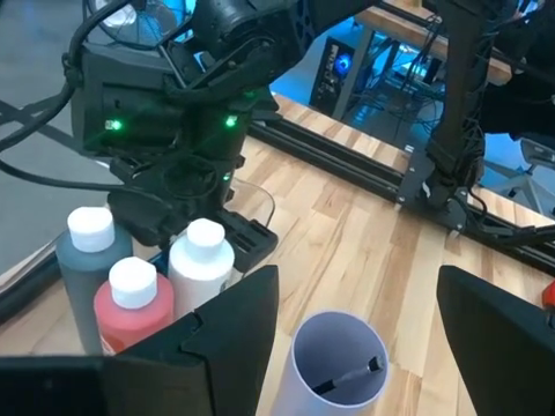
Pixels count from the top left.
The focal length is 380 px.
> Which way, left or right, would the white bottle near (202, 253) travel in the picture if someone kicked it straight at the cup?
right
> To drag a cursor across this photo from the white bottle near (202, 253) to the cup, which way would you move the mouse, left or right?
right
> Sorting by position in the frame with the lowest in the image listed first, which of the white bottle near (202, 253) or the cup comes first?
the cup
